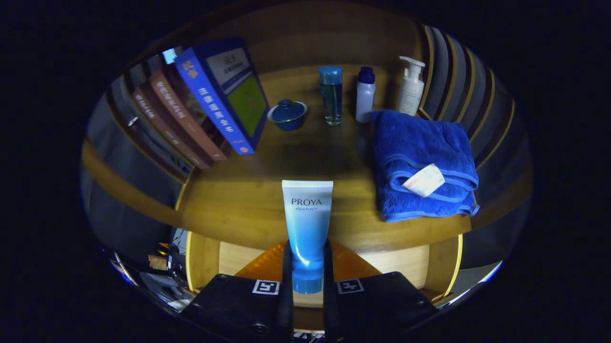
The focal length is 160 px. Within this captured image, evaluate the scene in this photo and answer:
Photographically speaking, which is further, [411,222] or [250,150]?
[250,150]

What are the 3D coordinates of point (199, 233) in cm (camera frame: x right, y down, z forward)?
(-19.4, 11.3, 21.0)

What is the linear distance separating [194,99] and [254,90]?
144mm

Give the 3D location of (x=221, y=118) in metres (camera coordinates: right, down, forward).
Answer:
(-0.148, -0.116, 0.218)

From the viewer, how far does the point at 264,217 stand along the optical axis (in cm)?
22.0

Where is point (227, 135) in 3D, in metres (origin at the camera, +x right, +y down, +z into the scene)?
(-0.150, -0.091, 0.254)

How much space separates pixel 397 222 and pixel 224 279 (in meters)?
0.213

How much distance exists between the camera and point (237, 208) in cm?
23.2

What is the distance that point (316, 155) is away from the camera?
0.273m

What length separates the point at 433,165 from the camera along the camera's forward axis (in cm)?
14.6

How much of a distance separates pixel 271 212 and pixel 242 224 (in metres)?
0.052

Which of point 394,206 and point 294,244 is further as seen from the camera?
point 394,206

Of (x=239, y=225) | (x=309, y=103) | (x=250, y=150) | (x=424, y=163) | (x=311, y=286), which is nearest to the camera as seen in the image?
(x=311, y=286)

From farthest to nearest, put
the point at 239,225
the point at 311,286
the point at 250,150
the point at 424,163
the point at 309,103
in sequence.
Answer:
the point at 309,103 → the point at 250,150 → the point at 239,225 → the point at 424,163 → the point at 311,286

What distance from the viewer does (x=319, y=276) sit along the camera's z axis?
0.403 feet

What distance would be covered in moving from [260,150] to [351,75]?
0.904 feet

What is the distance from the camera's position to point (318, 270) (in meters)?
0.124

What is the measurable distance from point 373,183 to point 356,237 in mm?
96

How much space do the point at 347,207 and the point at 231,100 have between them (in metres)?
0.277

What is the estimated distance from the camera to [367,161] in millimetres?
251

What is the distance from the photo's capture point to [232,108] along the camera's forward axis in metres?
0.224

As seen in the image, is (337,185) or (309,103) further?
(309,103)

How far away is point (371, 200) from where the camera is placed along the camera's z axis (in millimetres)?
212
